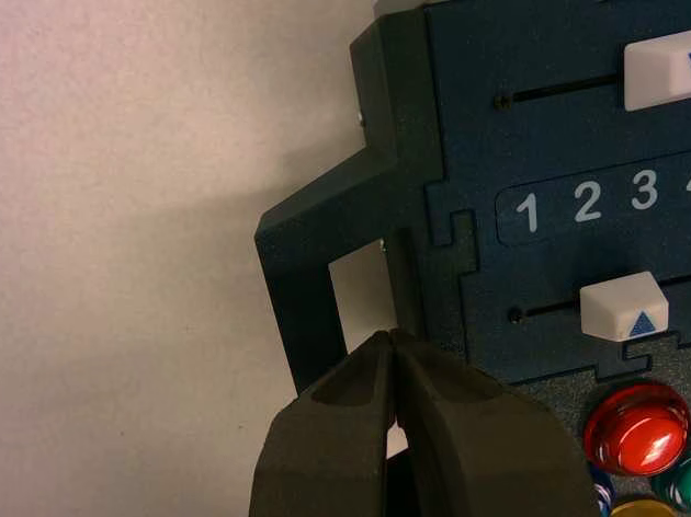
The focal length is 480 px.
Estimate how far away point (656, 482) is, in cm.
15.0
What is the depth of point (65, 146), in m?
0.14
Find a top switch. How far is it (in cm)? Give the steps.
Location: (680, 66)
Edges: (672, 35), (686, 97)
Size in the image = √((686 − 672)² + (97 − 35)²) = 64 px
Physical size ≈ 1.2 cm
Distance from the camera = focal length × physical size ÷ size in the image = 480 × 1.2 ÷ 64 = 9.0 cm
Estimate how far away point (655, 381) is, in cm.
13.6
